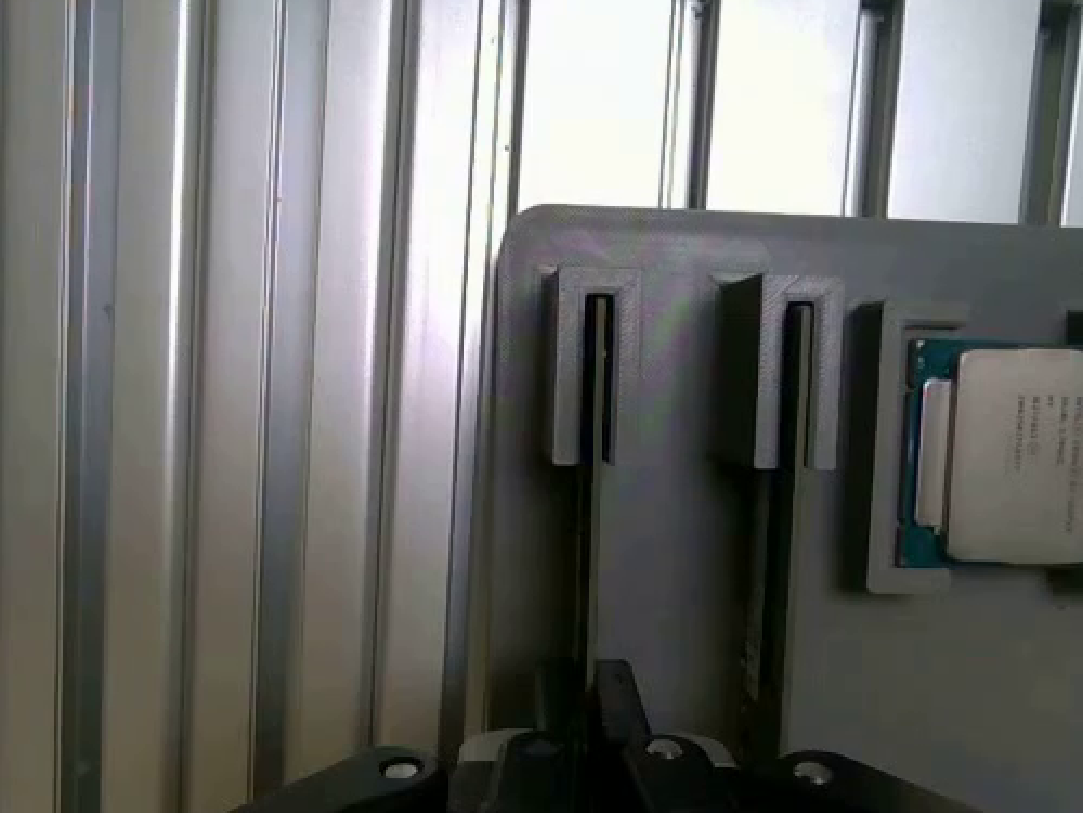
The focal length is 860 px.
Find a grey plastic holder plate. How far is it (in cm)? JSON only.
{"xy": [1047, 703], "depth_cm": 18.3}
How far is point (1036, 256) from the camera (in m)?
0.18
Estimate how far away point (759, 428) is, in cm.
15.3
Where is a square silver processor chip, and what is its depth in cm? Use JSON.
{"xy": [1042, 452], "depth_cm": 16.5}
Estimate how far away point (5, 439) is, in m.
0.17
